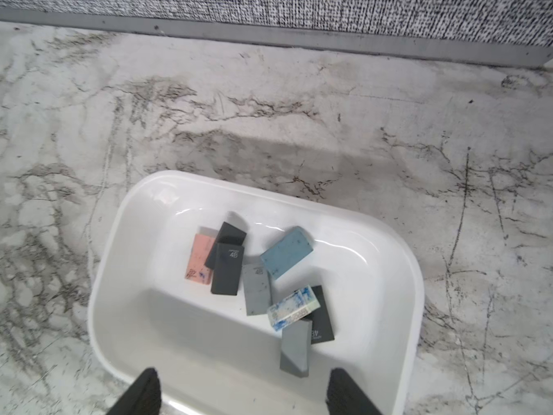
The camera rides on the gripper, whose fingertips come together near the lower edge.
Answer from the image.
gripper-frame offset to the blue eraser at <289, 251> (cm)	right by 4, down by 4, forward by 16
